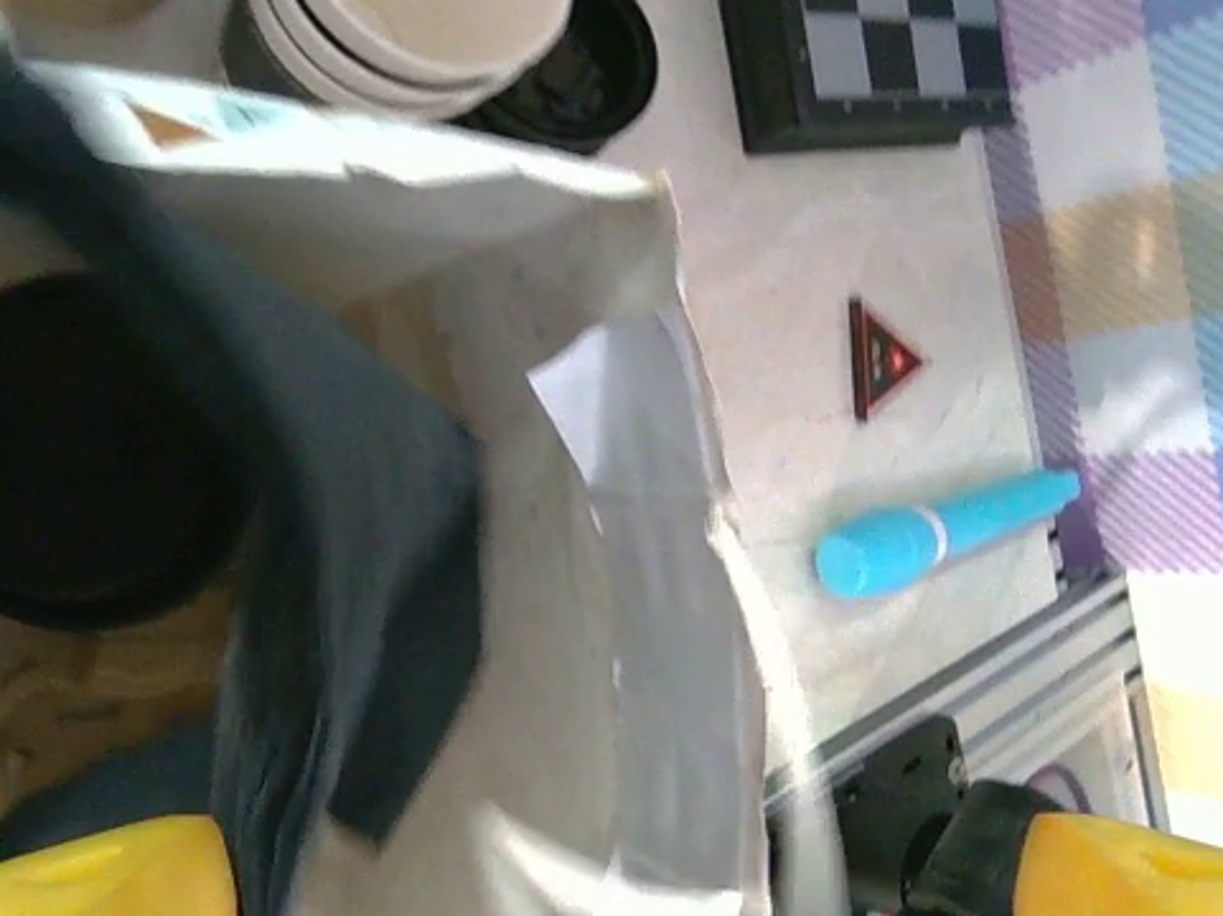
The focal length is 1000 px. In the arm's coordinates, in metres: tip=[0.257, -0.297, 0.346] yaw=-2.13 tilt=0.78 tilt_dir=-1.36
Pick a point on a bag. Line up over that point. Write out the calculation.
Bag: at (390, 197)
Going straight down, the gripper lands at: (124, 648)
Offset right in the image ≈ 0.008 m
Offset up in the image ≈ 0.089 m
Image right, in the arm's axes = (cos(yaw), sin(yaw)) = (cos(-2.13), sin(-2.13)) = (-0.531, -0.848)
Image up, in the arm's axes = (-sin(yaw), cos(yaw)) = (0.848, -0.531)
Move = offset right · image right + offset up · image up = 0.008 · (-0.531, -0.848) + 0.089 · (0.848, -0.531) = (0.071, -0.054) m
Target = tip + move = (0.257, -0.297) + (0.071, -0.054) = (0.328, -0.351) m
Distance to move = √(0.071² + (-0.054)²) = 0.089 m
Lined up before the move (within 0.02 m)? 0.089 ≥ 0.02, so no
